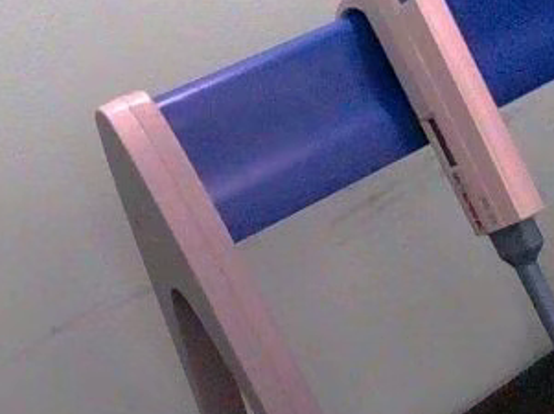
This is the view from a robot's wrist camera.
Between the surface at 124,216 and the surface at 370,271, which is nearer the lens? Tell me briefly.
The closer one is the surface at 124,216.
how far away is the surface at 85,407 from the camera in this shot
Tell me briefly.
37.1 cm, roughly.
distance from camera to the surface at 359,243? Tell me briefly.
It's about 43.1 cm away.
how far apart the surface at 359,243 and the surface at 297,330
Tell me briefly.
Looks like 6.3 cm.
